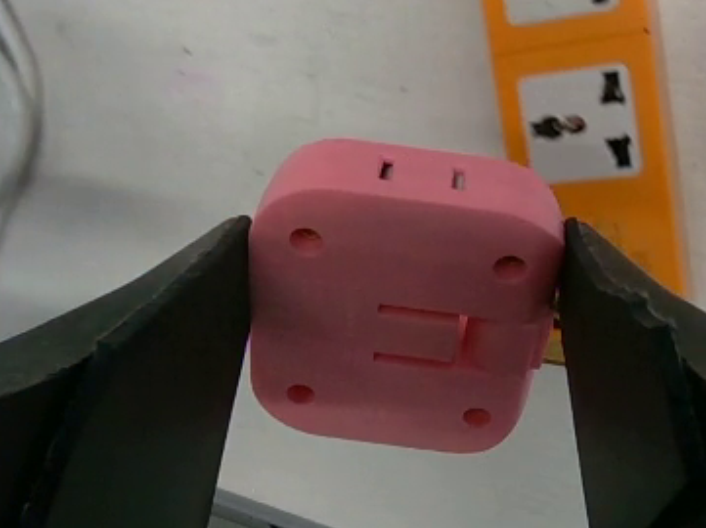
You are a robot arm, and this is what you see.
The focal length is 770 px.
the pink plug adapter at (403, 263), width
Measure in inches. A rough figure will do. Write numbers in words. two inches
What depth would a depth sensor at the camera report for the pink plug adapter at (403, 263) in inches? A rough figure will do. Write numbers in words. five inches
